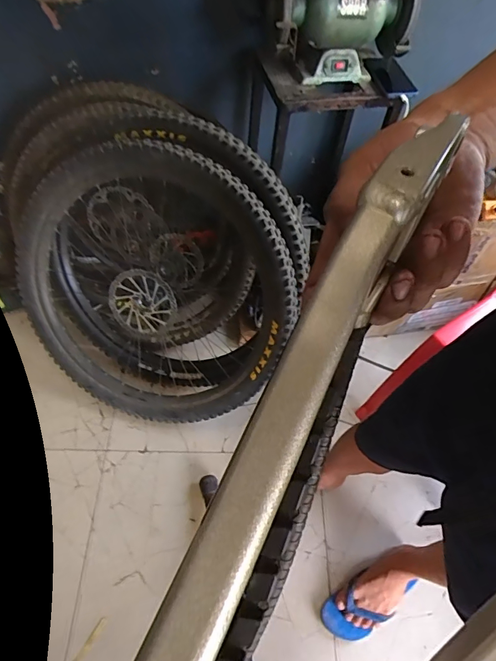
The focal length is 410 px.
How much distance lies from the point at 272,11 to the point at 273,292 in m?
0.605

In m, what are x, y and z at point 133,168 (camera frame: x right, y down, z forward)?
(-0.248, -0.350, 0.895)

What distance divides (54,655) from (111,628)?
0.398 feet

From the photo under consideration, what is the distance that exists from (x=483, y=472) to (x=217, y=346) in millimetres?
913

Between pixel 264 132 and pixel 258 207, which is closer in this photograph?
pixel 258 207

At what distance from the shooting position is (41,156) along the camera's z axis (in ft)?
3.367

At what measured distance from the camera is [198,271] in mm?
1111

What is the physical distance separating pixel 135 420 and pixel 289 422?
113.4cm

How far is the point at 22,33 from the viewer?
95.1 centimetres

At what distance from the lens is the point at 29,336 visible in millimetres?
1275

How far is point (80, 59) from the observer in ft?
3.397

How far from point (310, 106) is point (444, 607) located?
46.37 inches

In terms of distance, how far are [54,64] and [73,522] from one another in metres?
1.152

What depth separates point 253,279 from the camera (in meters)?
1.153

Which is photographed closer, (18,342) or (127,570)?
(127,570)

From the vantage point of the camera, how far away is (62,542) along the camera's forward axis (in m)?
1.011

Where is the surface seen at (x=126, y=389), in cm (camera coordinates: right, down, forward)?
(-34.5, 16.6, 117.0)

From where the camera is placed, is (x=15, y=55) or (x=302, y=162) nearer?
(x=15, y=55)

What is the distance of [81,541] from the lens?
3.340 ft

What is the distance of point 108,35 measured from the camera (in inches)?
40.48

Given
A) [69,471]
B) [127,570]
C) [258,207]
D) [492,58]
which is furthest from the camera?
[69,471]

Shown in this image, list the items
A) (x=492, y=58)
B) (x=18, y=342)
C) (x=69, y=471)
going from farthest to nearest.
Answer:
(x=18, y=342) → (x=69, y=471) → (x=492, y=58)

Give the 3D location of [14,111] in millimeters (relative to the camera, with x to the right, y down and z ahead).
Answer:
(-652, -611, 1154)
